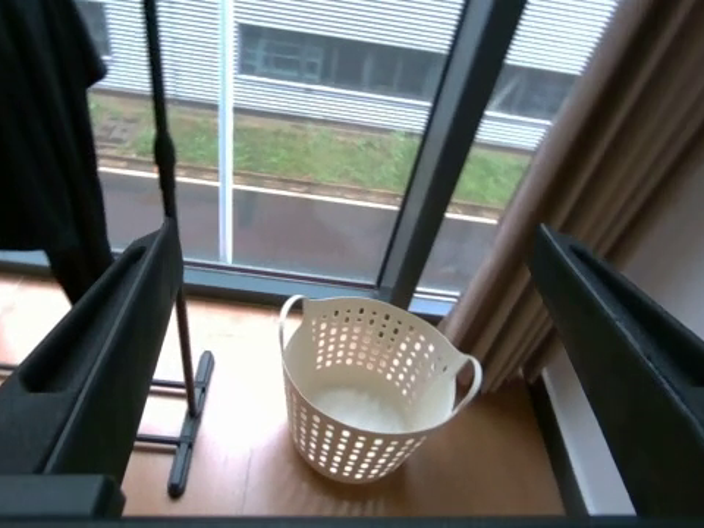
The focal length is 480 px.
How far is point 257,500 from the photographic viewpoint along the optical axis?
3.657 feet

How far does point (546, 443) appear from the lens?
1.403 meters

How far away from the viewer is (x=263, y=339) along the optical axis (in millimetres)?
1458

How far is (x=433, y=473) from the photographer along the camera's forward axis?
126.2 cm

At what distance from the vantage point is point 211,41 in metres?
1.229

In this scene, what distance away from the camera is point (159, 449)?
45.48 inches

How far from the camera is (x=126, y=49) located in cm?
121.4

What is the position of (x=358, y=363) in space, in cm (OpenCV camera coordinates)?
(1.4, 28.7, 137.6)

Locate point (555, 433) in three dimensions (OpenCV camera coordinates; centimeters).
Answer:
(57.3, 48.2, 138.1)

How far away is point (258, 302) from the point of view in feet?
5.114

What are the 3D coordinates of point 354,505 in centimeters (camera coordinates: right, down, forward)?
(0.2, 59.3, 115.7)

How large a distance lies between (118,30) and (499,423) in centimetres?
151.3

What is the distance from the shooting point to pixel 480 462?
1.313 m

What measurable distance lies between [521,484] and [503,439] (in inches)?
5.06
